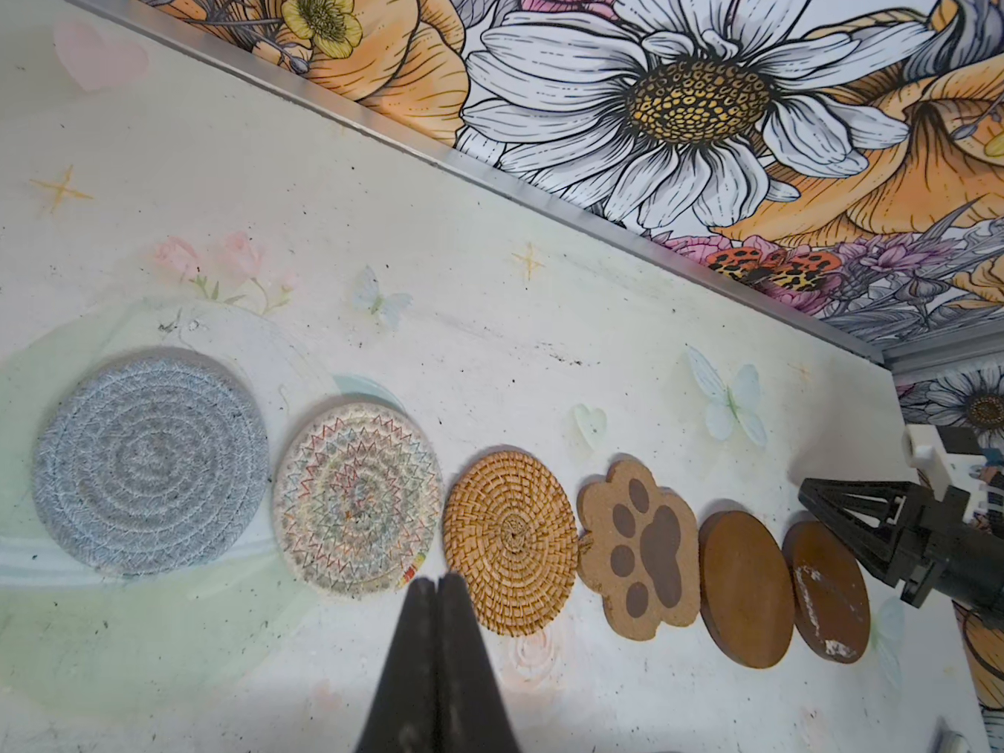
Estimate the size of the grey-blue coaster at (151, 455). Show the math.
Physical span ≈ 10.7 cm
Edges: (127, 356), (171, 568)
Span in pixels = √((171 − 127)² + (568 − 356)²) = 217 px
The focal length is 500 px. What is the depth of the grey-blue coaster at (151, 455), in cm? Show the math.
Distance from the camera = focal length × physical span / span in pixels = 500 × 10.7 / 217 = 24.7 cm
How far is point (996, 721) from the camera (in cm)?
55.8
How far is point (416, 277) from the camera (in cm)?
37.6
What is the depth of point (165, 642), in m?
0.244
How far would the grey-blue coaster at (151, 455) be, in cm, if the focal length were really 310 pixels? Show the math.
Distance from the camera = focal length × physical span / span in pixels = 310 × 10.7 / 217 = 15.3 cm
